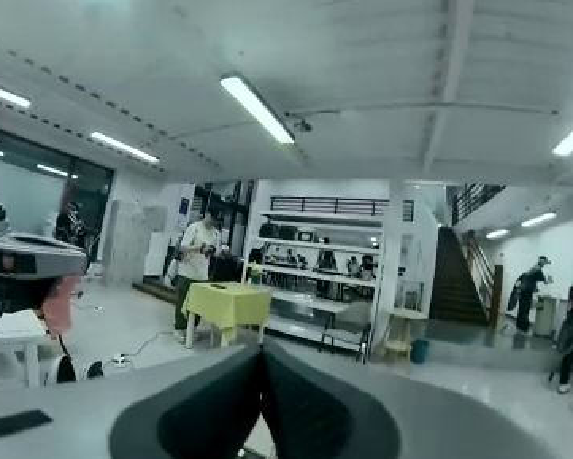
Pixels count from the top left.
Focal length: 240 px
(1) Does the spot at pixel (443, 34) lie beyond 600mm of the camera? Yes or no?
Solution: Yes.
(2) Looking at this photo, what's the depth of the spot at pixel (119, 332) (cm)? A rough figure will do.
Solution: 227cm.
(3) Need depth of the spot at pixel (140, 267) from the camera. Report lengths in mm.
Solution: 4708mm.
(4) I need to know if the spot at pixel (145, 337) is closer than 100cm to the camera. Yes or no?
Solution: No.
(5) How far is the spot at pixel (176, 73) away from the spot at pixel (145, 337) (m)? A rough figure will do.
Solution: 2.93m.
